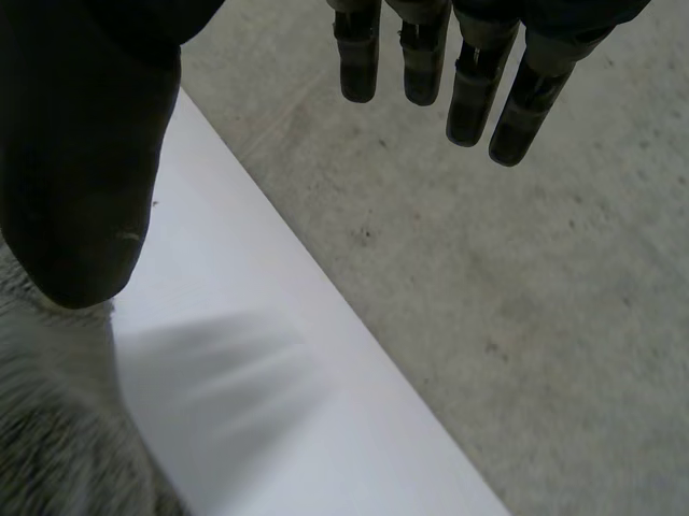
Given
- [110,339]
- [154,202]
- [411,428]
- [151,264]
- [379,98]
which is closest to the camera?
[110,339]

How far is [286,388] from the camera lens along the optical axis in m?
0.300

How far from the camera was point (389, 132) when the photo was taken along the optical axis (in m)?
0.542

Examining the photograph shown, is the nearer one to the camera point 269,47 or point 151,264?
point 151,264

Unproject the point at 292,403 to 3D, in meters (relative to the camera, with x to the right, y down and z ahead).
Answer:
(-0.033, 0.103, 0.292)

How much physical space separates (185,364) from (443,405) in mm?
370

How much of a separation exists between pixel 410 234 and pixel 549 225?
158mm

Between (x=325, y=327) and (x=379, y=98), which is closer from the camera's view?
(x=325, y=327)

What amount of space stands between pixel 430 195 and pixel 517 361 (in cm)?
22.1

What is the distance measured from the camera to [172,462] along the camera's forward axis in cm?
19.0

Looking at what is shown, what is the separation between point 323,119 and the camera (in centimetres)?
57.3

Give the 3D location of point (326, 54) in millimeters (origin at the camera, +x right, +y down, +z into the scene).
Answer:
(-19, -272, 573)

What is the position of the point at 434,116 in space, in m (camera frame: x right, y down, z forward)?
(0.116, -0.171, 0.523)

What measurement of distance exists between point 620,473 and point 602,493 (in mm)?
30

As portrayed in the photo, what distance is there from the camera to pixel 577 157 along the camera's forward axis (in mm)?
468

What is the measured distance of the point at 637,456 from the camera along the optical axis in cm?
44.5

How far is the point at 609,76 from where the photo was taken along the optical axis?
45.8 cm

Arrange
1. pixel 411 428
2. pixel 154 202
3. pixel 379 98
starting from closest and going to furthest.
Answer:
pixel 154 202 → pixel 411 428 → pixel 379 98

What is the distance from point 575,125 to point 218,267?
41.2 cm

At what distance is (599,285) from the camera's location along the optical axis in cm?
45.9

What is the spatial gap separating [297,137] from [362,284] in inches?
8.74

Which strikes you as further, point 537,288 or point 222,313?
point 537,288

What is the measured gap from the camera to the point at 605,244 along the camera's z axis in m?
0.458
